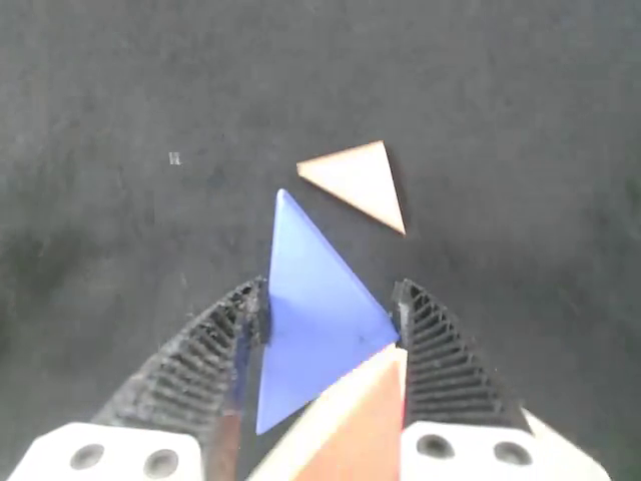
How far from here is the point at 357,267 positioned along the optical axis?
0.200 metres

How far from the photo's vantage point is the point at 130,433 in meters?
0.077

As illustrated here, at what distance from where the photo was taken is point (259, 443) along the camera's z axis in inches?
8.43

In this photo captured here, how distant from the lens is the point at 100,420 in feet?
0.265

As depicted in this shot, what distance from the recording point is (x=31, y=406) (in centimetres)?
21.6

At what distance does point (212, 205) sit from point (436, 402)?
0.136 m

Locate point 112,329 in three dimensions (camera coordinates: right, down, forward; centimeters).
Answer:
(-9.2, 4.4, 20.8)

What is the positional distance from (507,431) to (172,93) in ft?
0.570

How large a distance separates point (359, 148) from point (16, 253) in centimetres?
15.9

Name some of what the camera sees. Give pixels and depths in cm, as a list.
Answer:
- pale orange triangle [356,182]: 19.3 cm
- dark blue triangle [315,302]: 12.9 cm

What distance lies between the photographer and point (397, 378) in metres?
0.203

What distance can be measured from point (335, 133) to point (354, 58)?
0.102ft

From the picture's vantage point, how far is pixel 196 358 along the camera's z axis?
3.80 inches

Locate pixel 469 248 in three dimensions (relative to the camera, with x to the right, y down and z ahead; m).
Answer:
(0.067, 0.006, 0.197)

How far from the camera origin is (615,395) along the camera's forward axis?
8.03 inches
